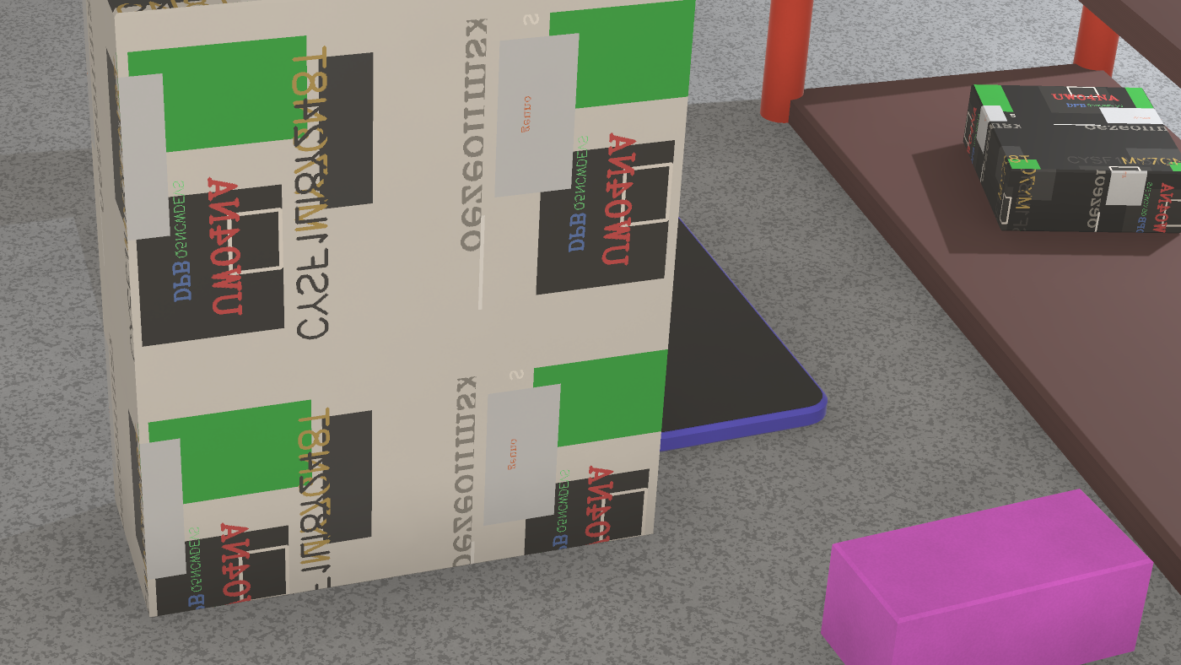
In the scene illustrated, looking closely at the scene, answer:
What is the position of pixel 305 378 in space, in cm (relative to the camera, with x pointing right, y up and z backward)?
(-8.6, -1.4, -71.4)

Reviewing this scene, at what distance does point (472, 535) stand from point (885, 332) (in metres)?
0.219

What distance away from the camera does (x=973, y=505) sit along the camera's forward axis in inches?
32.14

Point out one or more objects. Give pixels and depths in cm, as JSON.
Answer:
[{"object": "block", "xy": [989, 589], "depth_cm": 71.5}]

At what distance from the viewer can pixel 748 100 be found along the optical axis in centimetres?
107.9

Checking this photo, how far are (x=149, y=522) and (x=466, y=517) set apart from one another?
0.336 ft

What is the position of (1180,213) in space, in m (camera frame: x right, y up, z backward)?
(0.239, 0.048, -0.962)

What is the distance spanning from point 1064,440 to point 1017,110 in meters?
0.198

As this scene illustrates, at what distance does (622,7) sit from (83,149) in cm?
39.2

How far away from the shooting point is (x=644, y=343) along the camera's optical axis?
0.750 meters

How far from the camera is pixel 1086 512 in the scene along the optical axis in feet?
2.467

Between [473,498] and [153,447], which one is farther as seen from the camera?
[473,498]

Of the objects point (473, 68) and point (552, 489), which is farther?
point (552, 489)

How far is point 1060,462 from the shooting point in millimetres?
842

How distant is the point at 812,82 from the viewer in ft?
3.605

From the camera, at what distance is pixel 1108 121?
0.989m

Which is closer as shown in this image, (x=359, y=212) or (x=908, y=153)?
(x=359, y=212)

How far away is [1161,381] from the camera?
87.0 centimetres
